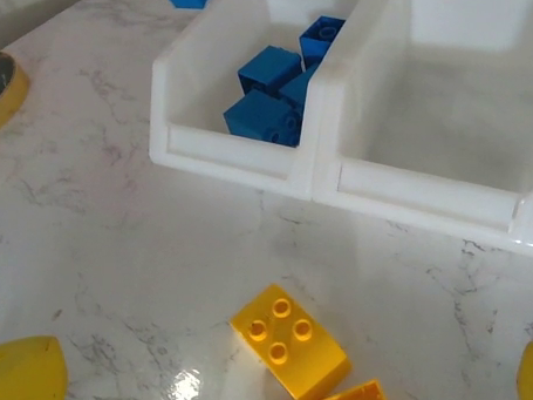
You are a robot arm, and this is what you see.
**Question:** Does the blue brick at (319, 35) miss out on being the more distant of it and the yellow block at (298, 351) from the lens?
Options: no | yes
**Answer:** no

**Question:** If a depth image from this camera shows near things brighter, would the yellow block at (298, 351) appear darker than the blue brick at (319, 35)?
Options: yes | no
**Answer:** no

